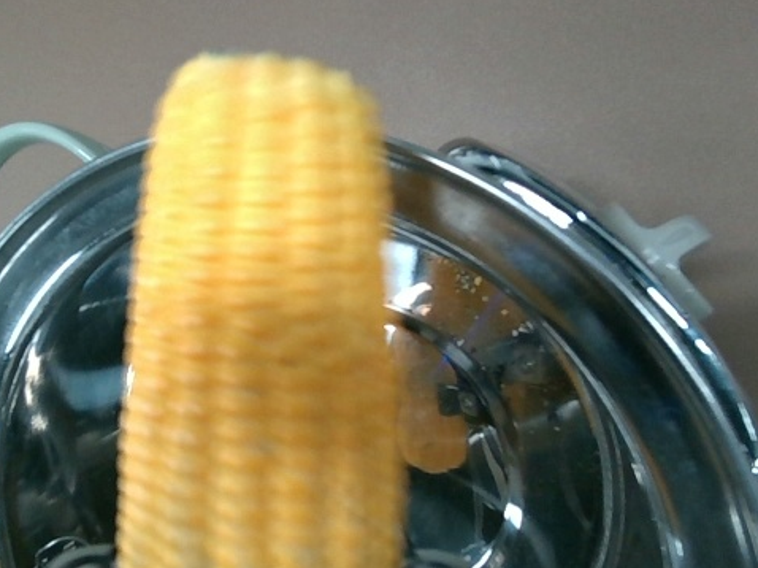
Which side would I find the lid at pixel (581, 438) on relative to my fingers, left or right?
It's right for the lid at pixel (581, 438).

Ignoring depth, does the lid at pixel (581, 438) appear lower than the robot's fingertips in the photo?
No.

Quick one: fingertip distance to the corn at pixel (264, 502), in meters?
The gap is 0.073m.

